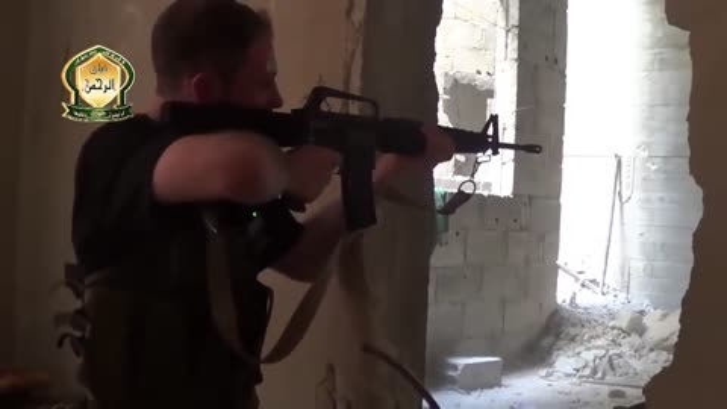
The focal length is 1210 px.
Operator: distance camera the rifle
(in m)
Robot: ~3.11 m
Operator: The rifle, length end to end? (in m)
Robot: ~0.98 m
